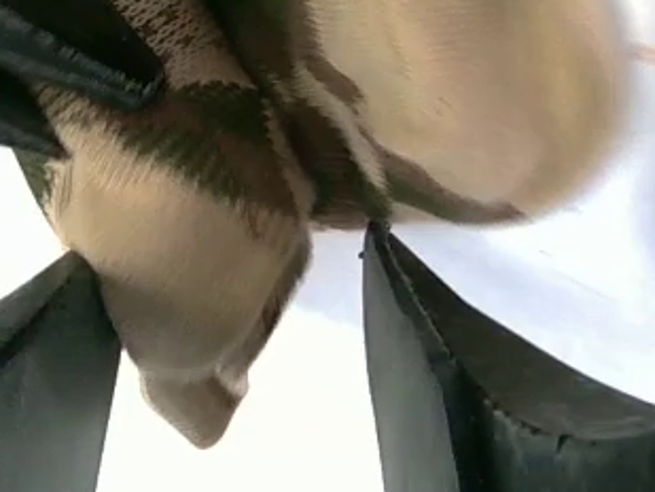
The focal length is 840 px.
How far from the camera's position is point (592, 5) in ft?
0.339

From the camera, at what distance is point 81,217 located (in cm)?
12.7

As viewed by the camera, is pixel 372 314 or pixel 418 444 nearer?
pixel 418 444

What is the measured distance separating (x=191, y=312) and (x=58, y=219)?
0.027m

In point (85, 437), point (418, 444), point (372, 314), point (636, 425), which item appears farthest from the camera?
point (372, 314)

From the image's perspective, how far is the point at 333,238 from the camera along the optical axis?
17.1cm

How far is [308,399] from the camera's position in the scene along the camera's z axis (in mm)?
209

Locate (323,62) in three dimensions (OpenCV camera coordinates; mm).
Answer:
(-1, -26, 116)

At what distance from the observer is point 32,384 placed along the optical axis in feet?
0.302

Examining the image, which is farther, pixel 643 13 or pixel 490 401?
pixel 643 13

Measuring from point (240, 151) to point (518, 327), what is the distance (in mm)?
63

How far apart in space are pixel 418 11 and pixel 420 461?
0.052 m

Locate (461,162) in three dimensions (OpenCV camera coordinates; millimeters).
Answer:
(18, -12, 116)

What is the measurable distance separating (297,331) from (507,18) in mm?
108

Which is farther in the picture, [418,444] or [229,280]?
[229,280]

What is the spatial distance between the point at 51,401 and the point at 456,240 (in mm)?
80

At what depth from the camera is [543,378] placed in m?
0.086

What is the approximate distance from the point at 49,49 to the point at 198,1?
0.098 feet

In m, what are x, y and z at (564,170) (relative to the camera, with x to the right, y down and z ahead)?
(0.033, -0.011, 0.118)

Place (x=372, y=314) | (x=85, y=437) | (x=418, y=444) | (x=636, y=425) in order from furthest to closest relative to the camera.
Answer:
(x=372, y=314)
(x=85, y=437)
(x=418, y=444)
(x=636, y=425)

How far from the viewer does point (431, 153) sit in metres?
0.115

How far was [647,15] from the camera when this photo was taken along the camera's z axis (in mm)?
111

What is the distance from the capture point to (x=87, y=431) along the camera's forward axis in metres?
0.119
